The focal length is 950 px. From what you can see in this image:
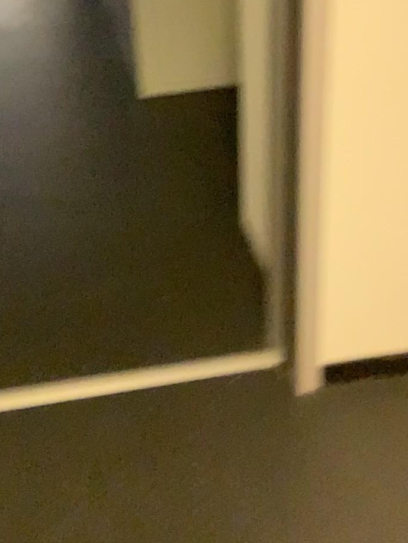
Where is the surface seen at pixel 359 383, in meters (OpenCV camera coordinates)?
(0.27, 0.19, 1.72)

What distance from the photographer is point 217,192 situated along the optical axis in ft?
7.51

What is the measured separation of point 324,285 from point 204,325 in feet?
1.12

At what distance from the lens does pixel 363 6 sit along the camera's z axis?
132 centimetres

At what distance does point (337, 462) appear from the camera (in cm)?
157

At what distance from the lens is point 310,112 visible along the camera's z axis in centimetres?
140

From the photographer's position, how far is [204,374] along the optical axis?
5.73ft

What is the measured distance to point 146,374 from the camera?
1748 mm

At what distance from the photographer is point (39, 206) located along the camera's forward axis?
227 centimetres

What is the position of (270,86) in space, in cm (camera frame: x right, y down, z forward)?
(11, -29, 147)

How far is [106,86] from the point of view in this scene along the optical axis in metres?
2.84

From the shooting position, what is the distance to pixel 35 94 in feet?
9.20

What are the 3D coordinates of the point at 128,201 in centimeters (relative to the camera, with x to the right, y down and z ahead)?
(-18, -17, 227)
